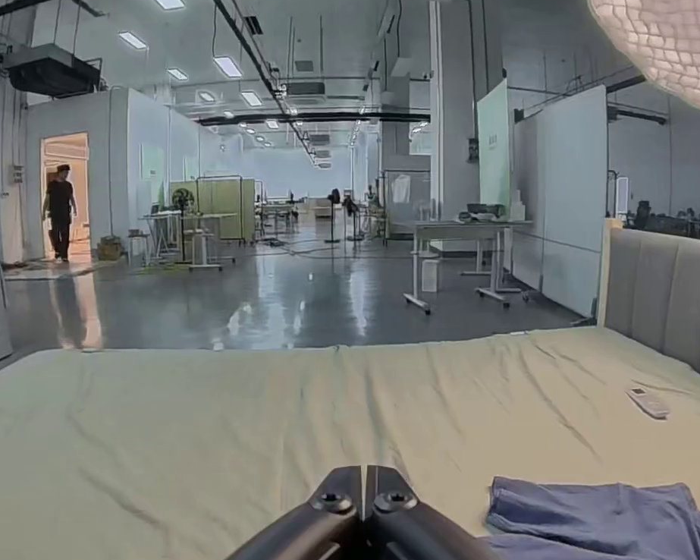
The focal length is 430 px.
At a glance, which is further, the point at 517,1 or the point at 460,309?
the point at 517,1

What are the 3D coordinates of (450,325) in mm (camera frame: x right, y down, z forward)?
(753, 338, 3162)

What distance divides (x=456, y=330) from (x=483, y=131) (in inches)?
105.73

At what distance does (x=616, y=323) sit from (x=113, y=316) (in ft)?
12.379

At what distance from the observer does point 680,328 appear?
98.2 cm

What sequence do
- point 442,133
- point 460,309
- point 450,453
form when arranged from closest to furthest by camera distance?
point 450,453 < point 460,309 < point 442,133

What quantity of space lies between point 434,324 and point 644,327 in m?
2.066

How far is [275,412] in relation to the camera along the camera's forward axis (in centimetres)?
88.7

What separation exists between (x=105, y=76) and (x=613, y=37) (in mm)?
7995

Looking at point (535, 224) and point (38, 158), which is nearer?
point (535, 224)

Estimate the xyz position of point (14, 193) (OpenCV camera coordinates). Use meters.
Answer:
(-5.873, -1.514, 6.002)

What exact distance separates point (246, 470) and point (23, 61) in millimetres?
7349

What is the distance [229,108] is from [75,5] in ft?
11.573

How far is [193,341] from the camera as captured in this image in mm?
2934

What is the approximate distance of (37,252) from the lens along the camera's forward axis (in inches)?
251.36

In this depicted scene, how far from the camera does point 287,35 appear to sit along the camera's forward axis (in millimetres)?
7611

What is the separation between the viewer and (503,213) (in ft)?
13.137

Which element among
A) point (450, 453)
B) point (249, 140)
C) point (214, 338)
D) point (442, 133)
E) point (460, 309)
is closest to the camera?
point (450, 453)

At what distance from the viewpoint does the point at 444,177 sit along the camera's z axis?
6210 mm

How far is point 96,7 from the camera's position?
18.813ft

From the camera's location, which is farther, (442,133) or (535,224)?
(442,133)

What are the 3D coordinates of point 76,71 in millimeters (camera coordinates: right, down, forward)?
(-4445, -3355, 5583)

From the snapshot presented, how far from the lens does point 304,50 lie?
306.83 inches
